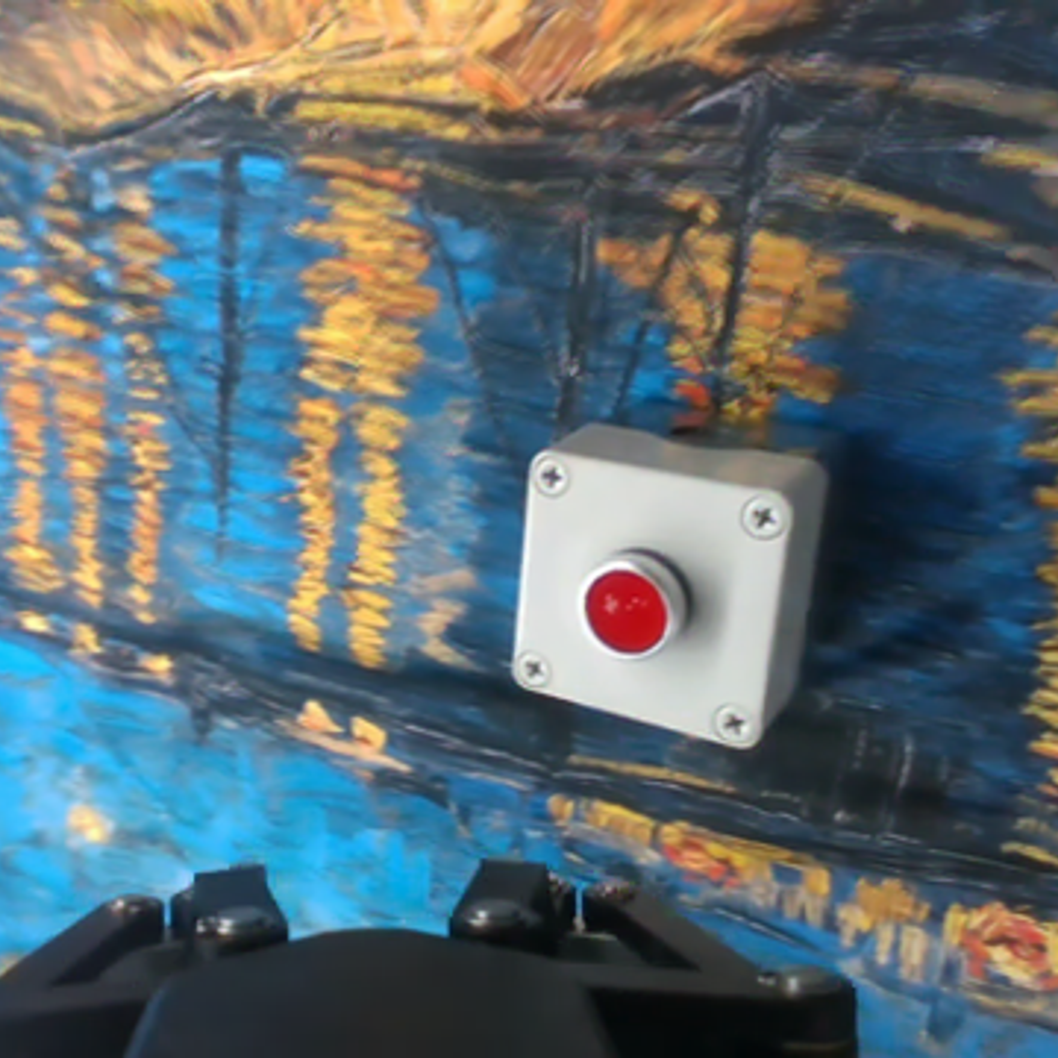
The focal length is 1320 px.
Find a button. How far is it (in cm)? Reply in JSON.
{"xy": [633, 586], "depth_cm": 36.1}
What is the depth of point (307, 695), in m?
0.553
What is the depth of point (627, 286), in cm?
43.9
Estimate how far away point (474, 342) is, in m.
0.472
